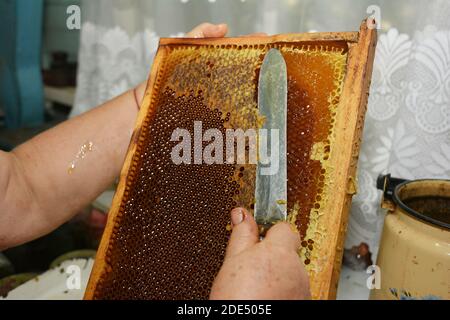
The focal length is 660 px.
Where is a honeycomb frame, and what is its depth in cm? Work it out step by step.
Position in the image: (321, 153)
Edge pixels: (85, 295), (369, 85)
Size in the image = √((369 − 85)² + (295 − 85)²) = 353 px
Real size ≈ 45.5 cm
Distance = focal length × real size / size in the image = 660 × 45.5 / 353 = 85.1 cm
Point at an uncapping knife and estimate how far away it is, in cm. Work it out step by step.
Position in the image: (271, 143)
Edge pixels: (263, 233), (275, 49)
Size in the image = √((275 − 263)² + (233 − 49)²) = 184 px
Real size ≈ 24.5 cm
Distance = focal length × real size / size in the image = 660 × 24.5 / 184 = 87.9 cm
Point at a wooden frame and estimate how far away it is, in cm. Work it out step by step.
Position in the image: (341, 157)
Edge pixels: (87, 287), (367, 99)
Size in the image = √((367 − 87)² + (287 − 99)²) = 337 px
Real size ≈ 43.1 cm
Distance = focal length × real size / size in the image = 660 × 43.1 / 337 = 84.4 cm
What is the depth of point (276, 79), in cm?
89.2
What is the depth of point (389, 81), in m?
1.108
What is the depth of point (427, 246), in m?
0.927
